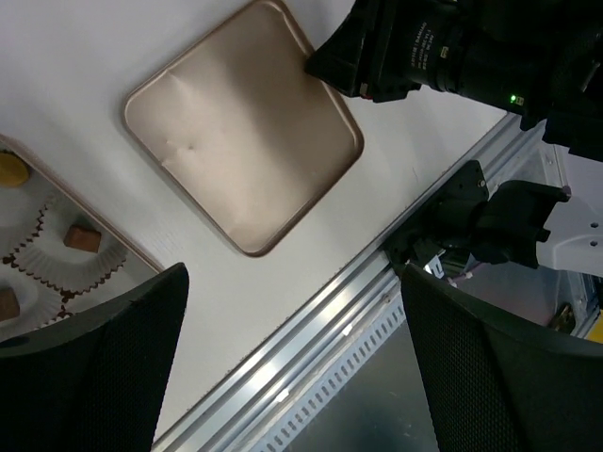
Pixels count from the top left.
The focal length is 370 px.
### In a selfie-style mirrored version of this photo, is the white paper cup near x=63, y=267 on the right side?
yes

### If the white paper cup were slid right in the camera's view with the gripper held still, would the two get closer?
yes

